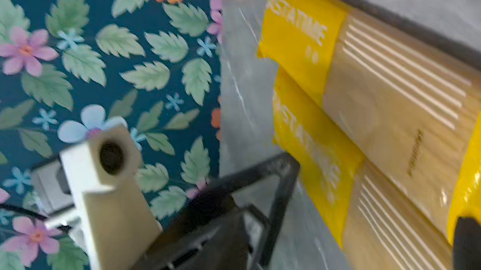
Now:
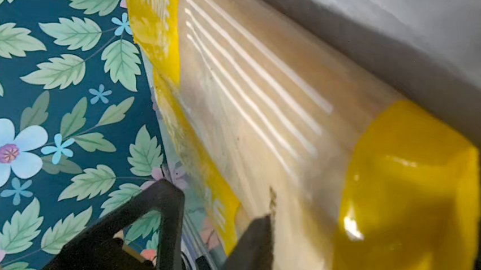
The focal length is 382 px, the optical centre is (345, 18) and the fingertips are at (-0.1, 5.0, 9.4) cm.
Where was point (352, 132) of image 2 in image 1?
out of view
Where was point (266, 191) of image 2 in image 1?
[411, 136]
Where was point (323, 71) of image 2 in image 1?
[462, 69]
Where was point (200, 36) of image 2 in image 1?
[363, 50]
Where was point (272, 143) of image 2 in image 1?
[426, 105]
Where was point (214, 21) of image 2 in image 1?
[379, 41]
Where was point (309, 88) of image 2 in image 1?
[457, 76]
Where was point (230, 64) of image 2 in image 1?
[393, 66]
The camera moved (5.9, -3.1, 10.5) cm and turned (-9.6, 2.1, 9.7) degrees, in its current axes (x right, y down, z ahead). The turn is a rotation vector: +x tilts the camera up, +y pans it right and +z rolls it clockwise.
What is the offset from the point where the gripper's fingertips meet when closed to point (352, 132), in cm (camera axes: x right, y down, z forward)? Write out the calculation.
Same point in image 1: out of view, so can't triangulate
Estimated depth ≈ 8.4 cm
Right of the camera ≈ 0.1 cm
Down from the camera ≈ 2.3 cm
Offset = (right, down, depth) − fingertips = (0.1, 2.3, 8.4) − (-0.1, 5.0, 9.4) = (0.2, -2.7, -1.0) cm
Between the fingers? no
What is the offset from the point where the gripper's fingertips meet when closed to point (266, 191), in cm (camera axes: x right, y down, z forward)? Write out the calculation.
Same point in image 1: (411, 136)
Lens distortion: small
With the camera's turn undone = (411, 136) rotated by (9.6, -2.1, -9.7) degrees = (408, 58)
Disparity in x = 408 − 266 = 142 px
Pixels from centre = 408 − 345 = 63 px
Depth = (focal length × move right − pixels from centre × move ahead) / disparity = (382 × 5.9 − 63 × 10.5) / 142 = (2253.8 − 661.5) / 142 = 1592.3 / 142 = 11.2 cm
Right of the camera ≈ -2.4 cm
Down from the camera ≈ 4.8 cm
Offset = (right, down, depth) − fingertips = (-2.4, 4.8, 11.2) − (-0.1, 5.0, 9.4) = (-2.3, -0.2, 1.8) cm
Between the fingers? no
